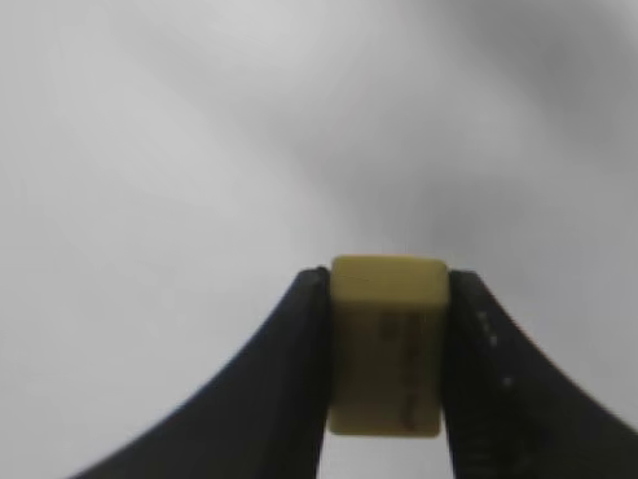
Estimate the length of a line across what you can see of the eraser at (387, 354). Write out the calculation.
Physical size ≈ 3.3 cm
Edges: (386, 436), (390, 256)
Size in pixels = sqrt((390 - 386)^2 + (436 - 256)^2) = 180 px
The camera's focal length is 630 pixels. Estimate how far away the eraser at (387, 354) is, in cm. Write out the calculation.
Depth = focal length * physical size / size in pixels = 630 * 3.3 / 180 = 11.6 cm
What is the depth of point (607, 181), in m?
0.205
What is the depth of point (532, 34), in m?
0.194
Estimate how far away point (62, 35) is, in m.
0.196
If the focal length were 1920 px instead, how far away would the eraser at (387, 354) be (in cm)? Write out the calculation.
Depth = focal length * physical size / size in pixels = 1920 * 3.3 / 180 = 35.2 cm
